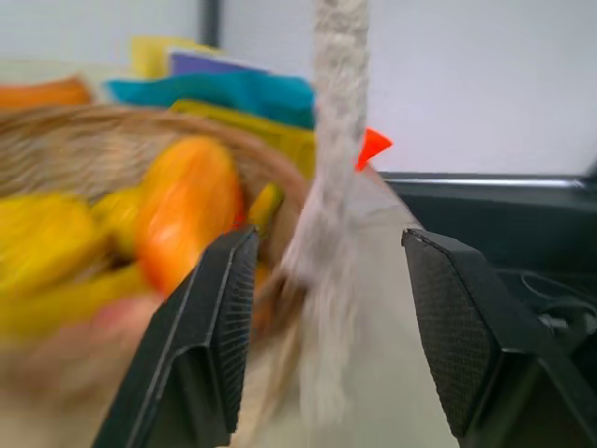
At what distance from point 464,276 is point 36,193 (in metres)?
0.254

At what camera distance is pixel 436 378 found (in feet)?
0.266

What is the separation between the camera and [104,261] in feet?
0.684

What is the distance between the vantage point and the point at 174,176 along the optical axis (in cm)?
20.1

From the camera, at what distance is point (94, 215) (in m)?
0.214

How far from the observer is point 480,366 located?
0.200 ft

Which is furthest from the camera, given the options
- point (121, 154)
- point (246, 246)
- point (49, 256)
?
point (121, 154)

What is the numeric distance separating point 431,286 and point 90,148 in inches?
9.61

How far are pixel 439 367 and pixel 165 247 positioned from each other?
0.141 meters

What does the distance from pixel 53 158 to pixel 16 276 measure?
9.8 centimetres

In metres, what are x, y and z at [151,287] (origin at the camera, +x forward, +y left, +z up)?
(0.186, 0.072, -0.032)

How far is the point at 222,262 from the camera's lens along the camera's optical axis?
0.074m

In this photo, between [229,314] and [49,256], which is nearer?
[229,314]

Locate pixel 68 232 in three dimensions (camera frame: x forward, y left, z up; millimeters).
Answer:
(198, 122, -5)

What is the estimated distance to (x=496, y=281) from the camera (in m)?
0.069

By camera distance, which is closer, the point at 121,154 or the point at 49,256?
the point at 49,256

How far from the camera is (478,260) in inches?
2.91

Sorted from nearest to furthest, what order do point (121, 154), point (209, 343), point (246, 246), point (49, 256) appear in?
point (209, 343) → point (246, 246) → point (49, 256) → point (121, 154)

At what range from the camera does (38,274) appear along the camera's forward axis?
0.178 m

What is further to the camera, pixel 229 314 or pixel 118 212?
pixel 118 212

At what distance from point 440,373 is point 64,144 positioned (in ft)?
0.850

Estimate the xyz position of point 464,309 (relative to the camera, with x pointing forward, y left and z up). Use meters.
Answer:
(0.067, -0.031, -0.016)

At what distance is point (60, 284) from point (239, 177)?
116mm
